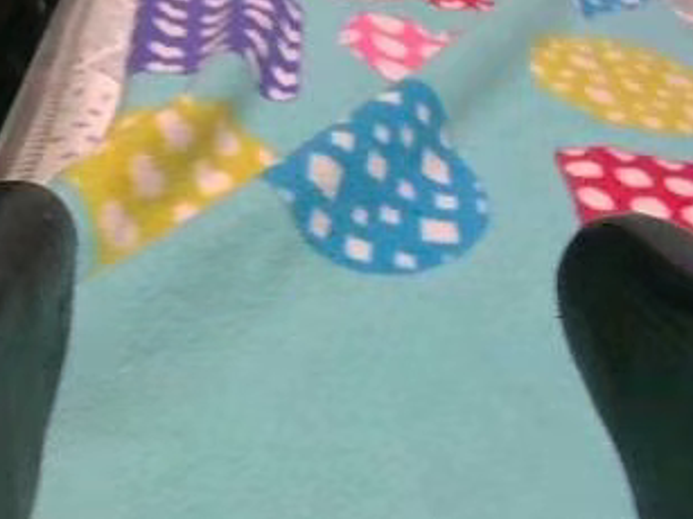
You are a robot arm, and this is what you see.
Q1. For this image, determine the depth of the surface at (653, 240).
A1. The camera is 9.1 cm from the surface at (653, 240).

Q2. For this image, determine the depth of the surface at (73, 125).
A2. The camera is 44.3 cm from the surface at (73, 125).

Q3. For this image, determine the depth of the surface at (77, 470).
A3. The camera is 27.6 cm from the surface at (77, 470).

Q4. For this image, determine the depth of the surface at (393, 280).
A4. The camera is 38.5 cm from the surface at (393, 280).

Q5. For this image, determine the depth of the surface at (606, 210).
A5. The camera is 46.4 cm from the surface at (606, 210).

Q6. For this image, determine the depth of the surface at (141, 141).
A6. The camera is 38.7 cm from the surface at (141, 141).

